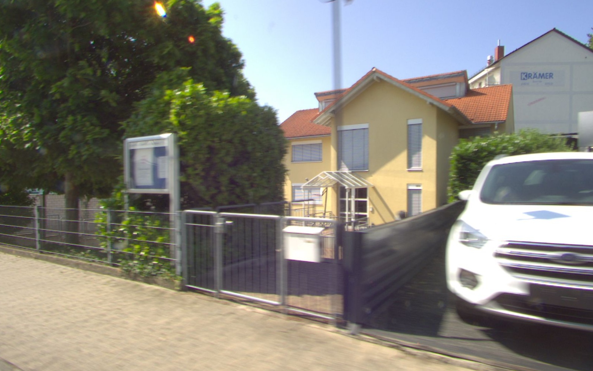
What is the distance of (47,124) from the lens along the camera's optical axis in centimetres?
773

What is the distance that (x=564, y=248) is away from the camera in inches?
102

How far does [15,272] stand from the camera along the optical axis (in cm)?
619

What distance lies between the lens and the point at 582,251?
255cm

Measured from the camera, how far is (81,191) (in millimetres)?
9779

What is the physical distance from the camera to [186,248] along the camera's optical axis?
4949mm

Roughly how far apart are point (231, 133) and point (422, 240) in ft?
10.9

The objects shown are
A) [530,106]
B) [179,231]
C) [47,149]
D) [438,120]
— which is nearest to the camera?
[179,231]

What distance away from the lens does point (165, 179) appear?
17.3 ft

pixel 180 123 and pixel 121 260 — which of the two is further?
pixel 121 260

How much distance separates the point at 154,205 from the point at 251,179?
1.65 metres

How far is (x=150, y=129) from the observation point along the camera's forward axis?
218 inches

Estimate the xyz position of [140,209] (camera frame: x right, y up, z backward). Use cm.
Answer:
(-252, -38, -599)

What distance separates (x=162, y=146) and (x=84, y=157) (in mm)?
2236

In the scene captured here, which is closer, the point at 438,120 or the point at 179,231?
the point at 179,231

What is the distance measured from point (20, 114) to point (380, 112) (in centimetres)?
1596

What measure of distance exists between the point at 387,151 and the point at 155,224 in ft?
51.8

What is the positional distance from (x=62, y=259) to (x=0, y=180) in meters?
4.12

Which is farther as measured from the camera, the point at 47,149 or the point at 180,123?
the point at 47,149

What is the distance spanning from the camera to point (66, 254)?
6.70 meters

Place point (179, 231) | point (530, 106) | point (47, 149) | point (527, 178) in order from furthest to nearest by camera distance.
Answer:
point (530, 106) > point (47, 149) > point (179, 231) > point (527, 178)

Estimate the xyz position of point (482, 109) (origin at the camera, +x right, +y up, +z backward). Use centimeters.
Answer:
(1194, 468, -2331)

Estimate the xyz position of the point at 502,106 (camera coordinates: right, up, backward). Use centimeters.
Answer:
(1292, 477, -2278)
